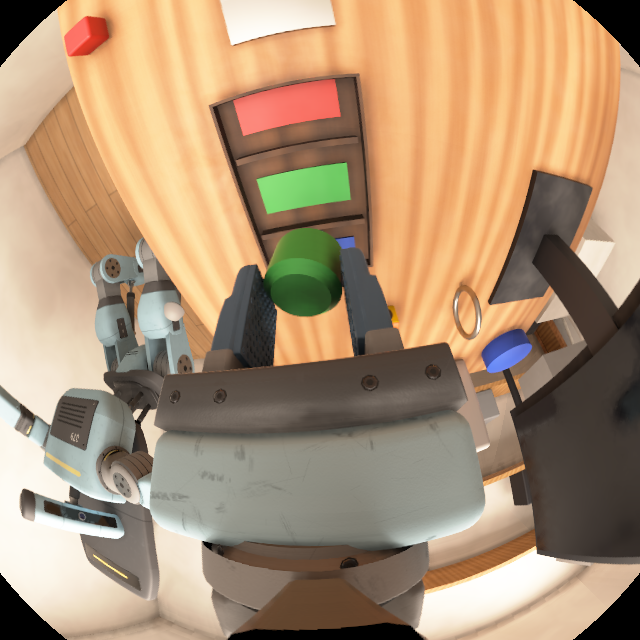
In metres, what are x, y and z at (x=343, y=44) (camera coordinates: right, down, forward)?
(0.020, -0.240, 0.115)

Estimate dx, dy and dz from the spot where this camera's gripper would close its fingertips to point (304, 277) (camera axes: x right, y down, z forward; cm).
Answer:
(0.1, 0.1, -2.1)

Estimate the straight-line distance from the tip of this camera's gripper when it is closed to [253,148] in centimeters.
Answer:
16.5

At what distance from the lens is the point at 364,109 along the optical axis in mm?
169

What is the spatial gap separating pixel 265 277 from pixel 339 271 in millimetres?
36

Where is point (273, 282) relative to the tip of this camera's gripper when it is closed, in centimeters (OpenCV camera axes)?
(-1.4, 0.2, -1.7)

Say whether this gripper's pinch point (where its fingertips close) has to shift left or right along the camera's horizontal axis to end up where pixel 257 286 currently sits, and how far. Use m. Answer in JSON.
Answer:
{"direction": "left", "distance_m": 0.021}

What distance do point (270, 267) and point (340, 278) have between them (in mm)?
34

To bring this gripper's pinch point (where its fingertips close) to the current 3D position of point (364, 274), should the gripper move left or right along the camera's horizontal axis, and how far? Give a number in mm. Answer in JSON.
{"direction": "right", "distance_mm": 26}

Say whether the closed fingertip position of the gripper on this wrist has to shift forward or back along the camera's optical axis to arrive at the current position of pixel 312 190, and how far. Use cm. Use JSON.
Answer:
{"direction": "forward", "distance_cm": 9.7}

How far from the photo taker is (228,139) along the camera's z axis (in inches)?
7.00

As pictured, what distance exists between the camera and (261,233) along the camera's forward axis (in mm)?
266

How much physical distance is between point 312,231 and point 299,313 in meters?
0.043

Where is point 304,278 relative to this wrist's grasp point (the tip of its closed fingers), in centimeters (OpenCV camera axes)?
(0.1, 0.1, -2.1)

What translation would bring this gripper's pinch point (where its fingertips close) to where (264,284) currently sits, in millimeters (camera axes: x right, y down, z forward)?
(-20, 2, -10)

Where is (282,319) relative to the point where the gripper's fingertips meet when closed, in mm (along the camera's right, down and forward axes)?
(-54, 19, 271)

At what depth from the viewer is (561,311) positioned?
111.4 centimetres

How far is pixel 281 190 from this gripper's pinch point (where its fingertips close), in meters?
0.150

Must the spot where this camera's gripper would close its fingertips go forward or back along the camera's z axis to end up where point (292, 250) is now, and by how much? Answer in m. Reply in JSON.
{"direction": "back", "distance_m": 0.019}

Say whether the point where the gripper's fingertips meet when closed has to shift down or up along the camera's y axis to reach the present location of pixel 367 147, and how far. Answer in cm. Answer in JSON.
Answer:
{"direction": "up", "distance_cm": 13.8}
